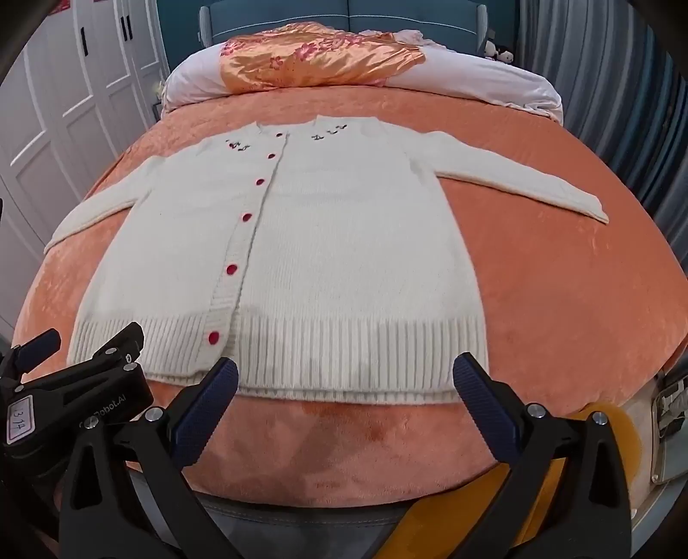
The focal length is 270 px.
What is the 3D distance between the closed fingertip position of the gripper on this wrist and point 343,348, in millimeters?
80

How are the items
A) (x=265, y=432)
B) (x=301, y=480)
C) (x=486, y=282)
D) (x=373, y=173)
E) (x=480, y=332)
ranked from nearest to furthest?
(x=301, y=480) < (x=265, y=432) < (x=480, y=332) < (x=486, y=282) < (x=373, y=173)

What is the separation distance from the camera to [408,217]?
297mm

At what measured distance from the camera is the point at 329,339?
0.21 m

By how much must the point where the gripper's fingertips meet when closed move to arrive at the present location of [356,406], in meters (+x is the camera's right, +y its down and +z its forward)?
(0.009, 0.062, 0.059)

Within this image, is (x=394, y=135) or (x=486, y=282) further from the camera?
(x=394, y=135)

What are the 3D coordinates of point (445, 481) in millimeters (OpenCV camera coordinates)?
(79, 157, 149)

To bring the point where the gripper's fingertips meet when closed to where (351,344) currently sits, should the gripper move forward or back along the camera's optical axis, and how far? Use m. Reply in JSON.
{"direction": "forward", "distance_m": 0.079}

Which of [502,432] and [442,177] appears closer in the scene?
[502,432]

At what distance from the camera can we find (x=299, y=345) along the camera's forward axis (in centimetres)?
20.9

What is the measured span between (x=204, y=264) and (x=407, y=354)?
22.8 centimetres

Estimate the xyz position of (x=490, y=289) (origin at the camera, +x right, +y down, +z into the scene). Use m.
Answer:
(0.152, 0.010, 0.244)

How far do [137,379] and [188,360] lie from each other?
5.06 inches

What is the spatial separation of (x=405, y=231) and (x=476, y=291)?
103 millimetres

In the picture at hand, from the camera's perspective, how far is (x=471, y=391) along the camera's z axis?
0.09 meters

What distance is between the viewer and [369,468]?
0.16m

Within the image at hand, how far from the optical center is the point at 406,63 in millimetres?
645

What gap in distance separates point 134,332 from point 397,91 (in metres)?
0.91

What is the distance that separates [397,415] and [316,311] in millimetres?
111

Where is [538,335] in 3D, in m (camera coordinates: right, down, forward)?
(0.195, 0.056, 0.207)

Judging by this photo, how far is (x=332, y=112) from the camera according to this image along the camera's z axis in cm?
55.2

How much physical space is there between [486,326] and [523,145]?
56.6 cm

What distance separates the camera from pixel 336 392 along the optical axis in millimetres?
190

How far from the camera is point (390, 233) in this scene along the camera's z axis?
0.28 meters

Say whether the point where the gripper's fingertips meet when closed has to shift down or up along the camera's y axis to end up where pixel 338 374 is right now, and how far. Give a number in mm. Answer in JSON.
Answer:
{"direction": "down", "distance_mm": 37}

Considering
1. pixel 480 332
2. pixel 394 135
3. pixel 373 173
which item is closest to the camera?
pixel 480 332
